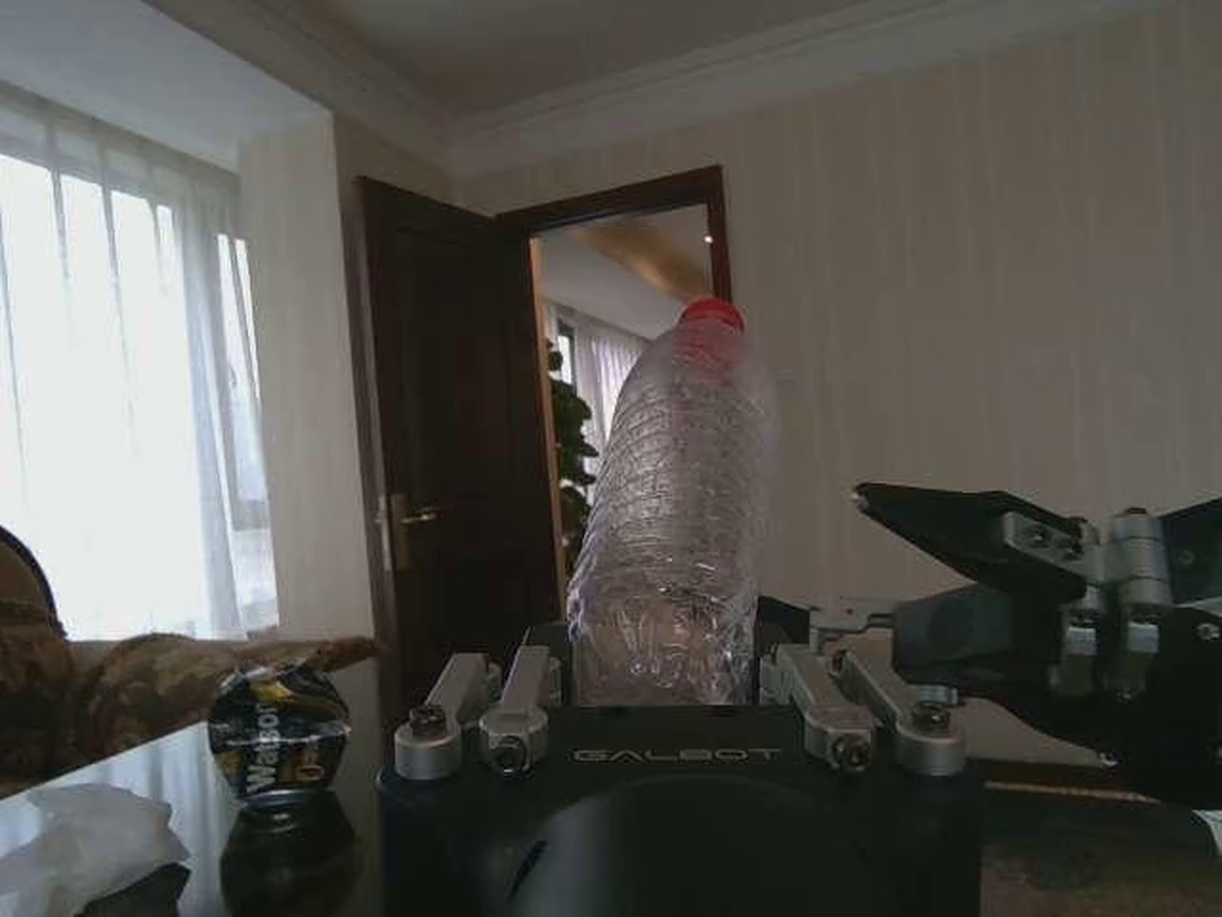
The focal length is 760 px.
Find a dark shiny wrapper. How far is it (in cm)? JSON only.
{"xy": [277, 721], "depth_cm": 53.1}
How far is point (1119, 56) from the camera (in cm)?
220.1
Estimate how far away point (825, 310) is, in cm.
254.8
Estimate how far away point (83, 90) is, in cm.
218.2
